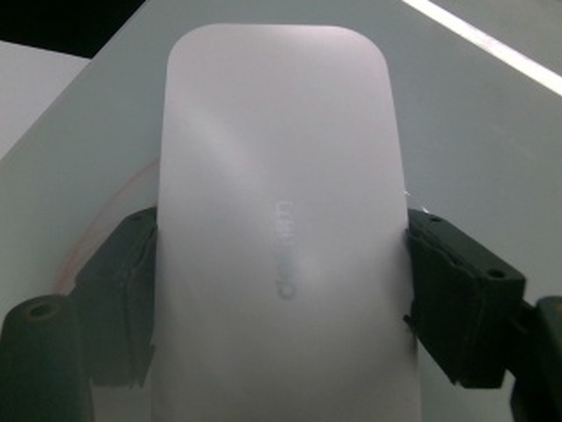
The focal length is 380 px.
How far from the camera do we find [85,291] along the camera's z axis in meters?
0.07

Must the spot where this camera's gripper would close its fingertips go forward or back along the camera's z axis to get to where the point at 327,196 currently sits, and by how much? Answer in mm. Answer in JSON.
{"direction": "back", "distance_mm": 22}

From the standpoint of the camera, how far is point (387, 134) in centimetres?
9.7

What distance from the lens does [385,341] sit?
86 millimetres

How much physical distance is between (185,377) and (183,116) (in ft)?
0.20

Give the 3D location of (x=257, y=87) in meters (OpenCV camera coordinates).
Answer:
(-0.006, -0.031, 0.094)

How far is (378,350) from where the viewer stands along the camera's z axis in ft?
0.28

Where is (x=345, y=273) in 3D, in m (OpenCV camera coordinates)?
(0.014, 0.014, 0.087)

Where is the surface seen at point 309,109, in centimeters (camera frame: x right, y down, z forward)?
(0.7, -2.5, 9.5)

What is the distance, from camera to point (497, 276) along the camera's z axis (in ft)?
0.24

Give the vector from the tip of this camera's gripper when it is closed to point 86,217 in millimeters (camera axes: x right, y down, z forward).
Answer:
(-81, -4, 43)

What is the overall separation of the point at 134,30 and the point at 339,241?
146mm

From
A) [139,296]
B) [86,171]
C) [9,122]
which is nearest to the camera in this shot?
[139,296]

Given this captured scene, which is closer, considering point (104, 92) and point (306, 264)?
point (306, 264)

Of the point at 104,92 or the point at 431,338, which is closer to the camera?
the point at 431,338

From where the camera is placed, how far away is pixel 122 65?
0.548ft

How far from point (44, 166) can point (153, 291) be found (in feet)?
0.41

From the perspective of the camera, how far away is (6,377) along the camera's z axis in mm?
47

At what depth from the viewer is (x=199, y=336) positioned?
0.08m

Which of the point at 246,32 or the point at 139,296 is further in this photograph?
the point at 246,32

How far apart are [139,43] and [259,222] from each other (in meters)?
0.13

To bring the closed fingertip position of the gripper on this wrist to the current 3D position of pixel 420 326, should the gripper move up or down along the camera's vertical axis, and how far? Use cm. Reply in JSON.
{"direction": "down", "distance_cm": 1.9}

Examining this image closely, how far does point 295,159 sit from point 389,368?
5.1 cm

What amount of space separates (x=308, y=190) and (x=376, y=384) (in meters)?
0.04

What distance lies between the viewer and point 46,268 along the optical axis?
0.16 m

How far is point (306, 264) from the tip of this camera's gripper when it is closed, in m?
0.03

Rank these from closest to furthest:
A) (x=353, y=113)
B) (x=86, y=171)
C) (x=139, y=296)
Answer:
(x=139, y=296)
(x=353, y=113)
(x=86, y=171)
